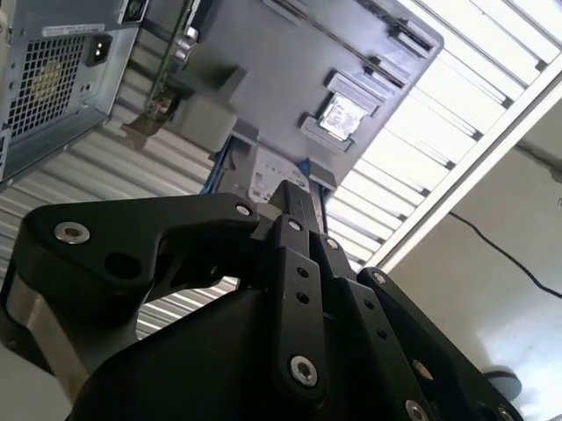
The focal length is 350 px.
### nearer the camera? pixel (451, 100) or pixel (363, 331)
Pixel (363, 331).

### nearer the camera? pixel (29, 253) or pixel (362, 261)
Pixel (29, 253).

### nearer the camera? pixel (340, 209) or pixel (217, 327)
Pixel (217, 327).

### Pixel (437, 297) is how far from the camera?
130.1 cm.

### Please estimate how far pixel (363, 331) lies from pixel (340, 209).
33.4 cm.

